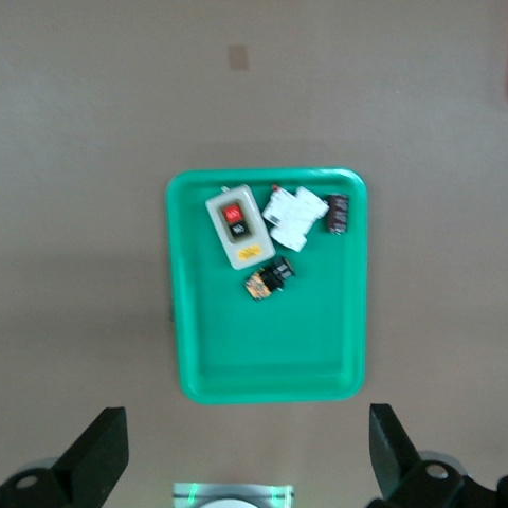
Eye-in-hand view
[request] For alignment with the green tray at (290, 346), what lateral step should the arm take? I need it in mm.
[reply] right 30 millimeters
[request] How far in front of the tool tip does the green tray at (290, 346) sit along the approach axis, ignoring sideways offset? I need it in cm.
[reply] roughly 43.6 centimeters
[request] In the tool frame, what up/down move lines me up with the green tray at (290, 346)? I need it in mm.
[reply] down 107 millimeters
